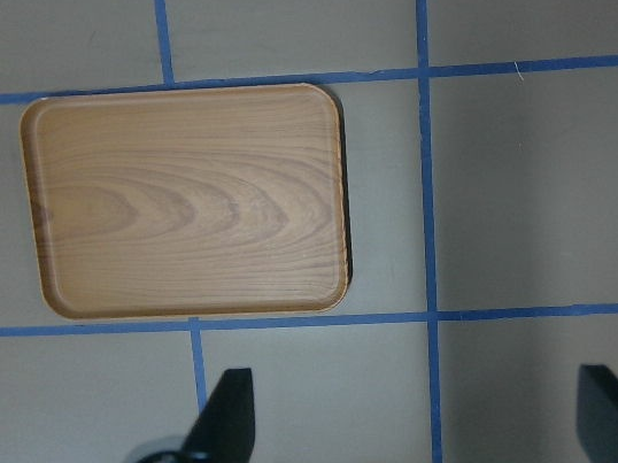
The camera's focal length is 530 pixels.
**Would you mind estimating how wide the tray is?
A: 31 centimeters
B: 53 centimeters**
A: 31 centimeters

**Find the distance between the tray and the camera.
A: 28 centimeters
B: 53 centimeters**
B: 53 centimeters

